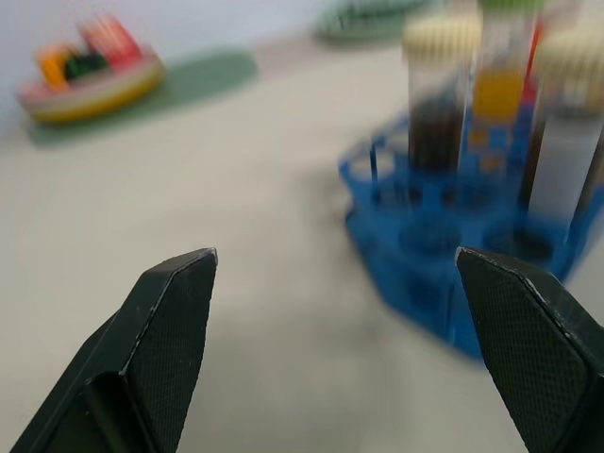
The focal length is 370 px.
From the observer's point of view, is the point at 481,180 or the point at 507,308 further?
the point at 481,180

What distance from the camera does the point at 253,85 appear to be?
483 millimetres

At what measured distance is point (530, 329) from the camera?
0.229 ft

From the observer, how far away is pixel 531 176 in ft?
0.538

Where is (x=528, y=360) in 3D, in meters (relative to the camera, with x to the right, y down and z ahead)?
(0.043, 0.025, 0.071)

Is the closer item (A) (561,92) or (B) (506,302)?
(B) (506,302)

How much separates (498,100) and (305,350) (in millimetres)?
189

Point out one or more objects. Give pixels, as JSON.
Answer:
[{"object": "rack", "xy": [425, 275]}]

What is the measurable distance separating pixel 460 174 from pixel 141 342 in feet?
0.609

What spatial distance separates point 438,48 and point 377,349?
0.137 metres

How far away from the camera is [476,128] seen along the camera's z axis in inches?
9.14

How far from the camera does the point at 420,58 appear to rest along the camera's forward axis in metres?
0.162

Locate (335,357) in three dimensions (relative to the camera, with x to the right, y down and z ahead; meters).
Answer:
(0.016, 0.060, 0.177)

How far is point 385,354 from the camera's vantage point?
17.4cm

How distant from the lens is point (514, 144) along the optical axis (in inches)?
8.34

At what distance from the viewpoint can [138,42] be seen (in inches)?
23.14

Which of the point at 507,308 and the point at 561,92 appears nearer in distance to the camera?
the point at 507,308

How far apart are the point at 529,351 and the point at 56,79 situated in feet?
2.011
